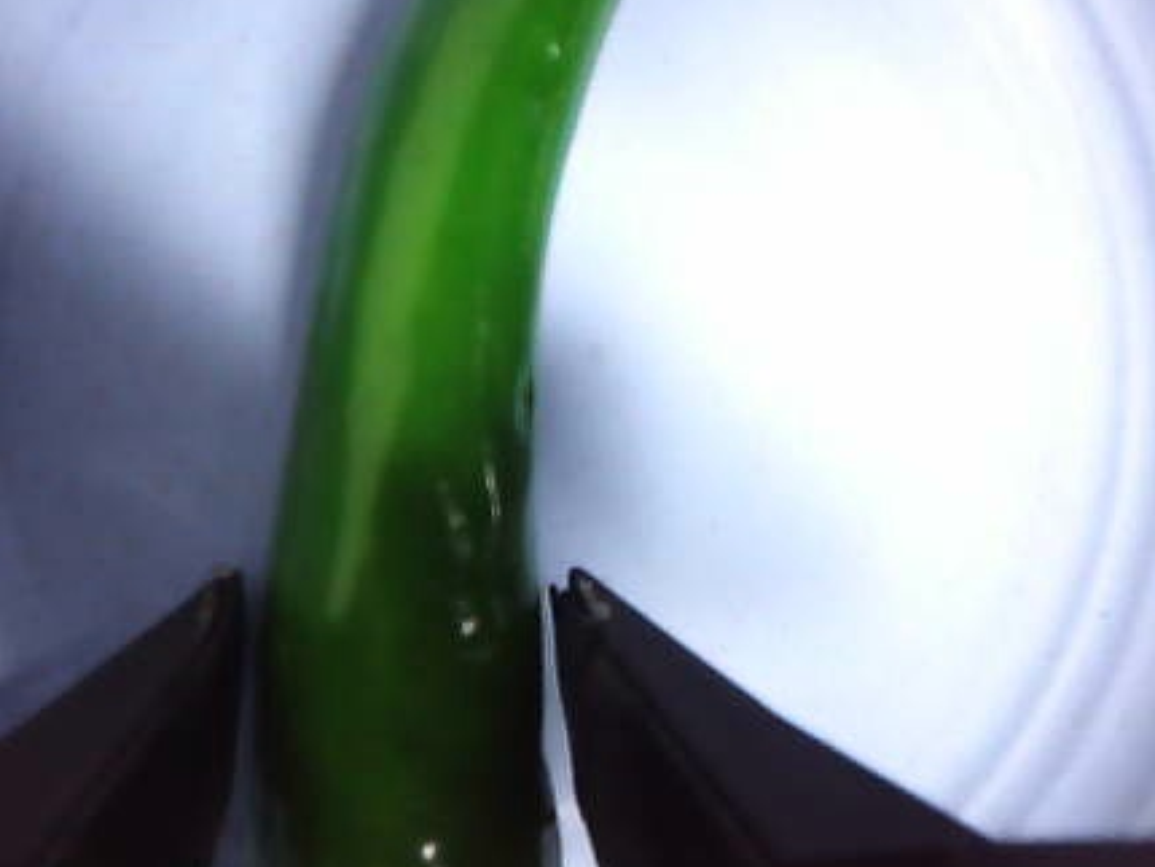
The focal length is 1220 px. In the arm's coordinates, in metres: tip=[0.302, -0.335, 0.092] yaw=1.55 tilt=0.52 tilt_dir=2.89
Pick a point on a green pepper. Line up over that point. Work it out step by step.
Green pepper: at (404, 862)
Where the gripper would land: (414, 659)
Error right in the image ~ -0.002 m
Error up in the image ~ -0.017 m
Image right, in the arm's axes = (cos(yaw), sin(yaw)) = (cos(1.55), sin(1.55)) = (0.021, 1.000)
Image up, in the arm's axes = (-sin(yaw), cos(yaw)) = (-1.000, 0.021)
Move = error right * image right + error up * image up = -0.002 * (0.021, 1.000) + (-0.017) * (-1.000, 0.021) = (0.017, -0.002) m
Target = tip + move = (0.302, -0.335) + (0.017, -0.002) = (0.319, -0.337) m
Length of the move = sqrt(0.017**2 + (-0.002)**2) = 0.017 m
Lined up to begin with (within 0.02 m)? 0.017 < 0.02, so yes
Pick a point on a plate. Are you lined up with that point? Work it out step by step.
Plate: at (4, 22)
Where the gripper would land: (414, 659)
Error right in the image ~ -0.046 m
Error up in the image ~ 0.073 m
Image right, in the arm's axes = (cos(yaw), sin(yaw)) = (cos(1.55), sin(1.55)) = (0.021, 1.000)
Image up, in the arm's axes = (-sin(yaw), cos(yaw)) = (-1.000, 0.021)
Move = error right * image right + error up * image up = -0.046 * (0.021, 1.000) + 0.073 * (-1.000, 0.021) = (-0.074, -0.044) m
Target = tip + move = (0.302, -0.335) + (-0.074, -0.044) = (0.228, -0.379) m
Length of the move = sqrt((-0.074)**2 + (-0.044)**2) = 0.086 m
Lined up (within 0.02 m)? 0.086 >= 0.02, so no
